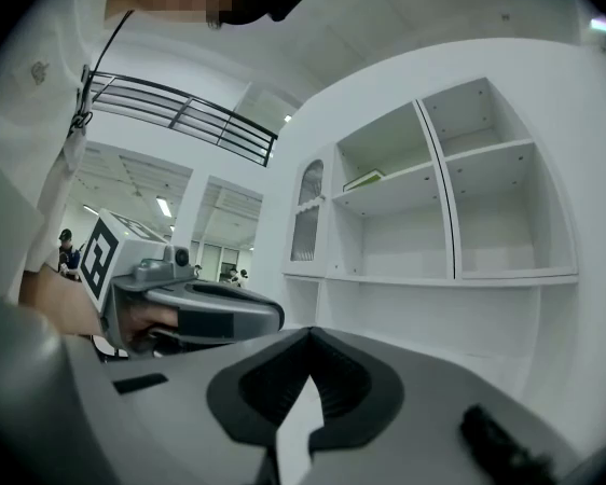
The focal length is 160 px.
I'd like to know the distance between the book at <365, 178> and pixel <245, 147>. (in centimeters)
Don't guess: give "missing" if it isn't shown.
Approx. 261.3 cm.

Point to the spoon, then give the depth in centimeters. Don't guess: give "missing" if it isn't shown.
missing

